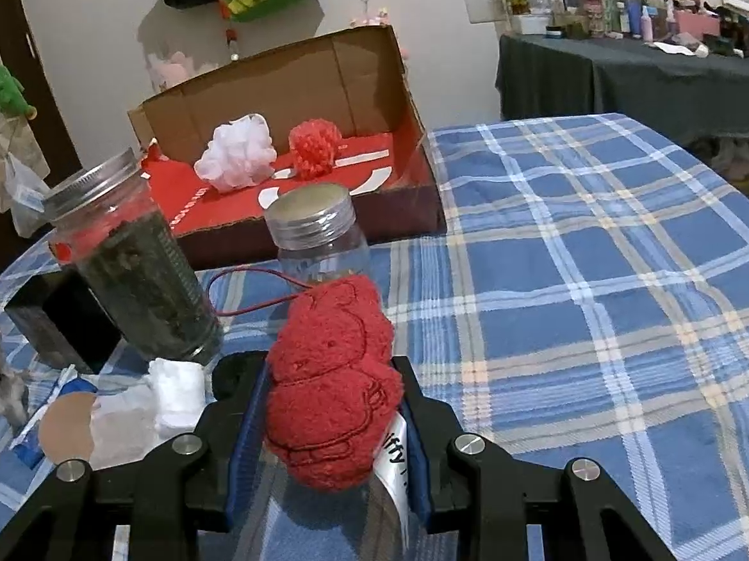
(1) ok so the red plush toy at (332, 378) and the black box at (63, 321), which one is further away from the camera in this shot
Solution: It's the black box.
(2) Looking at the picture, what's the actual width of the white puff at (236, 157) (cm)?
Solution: Around 9.1 centimeters across.
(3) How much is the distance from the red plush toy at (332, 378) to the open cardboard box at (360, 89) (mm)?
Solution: Estimated: 427 millimeters.
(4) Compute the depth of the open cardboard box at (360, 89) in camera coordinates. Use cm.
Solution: 44.6 centimeters.
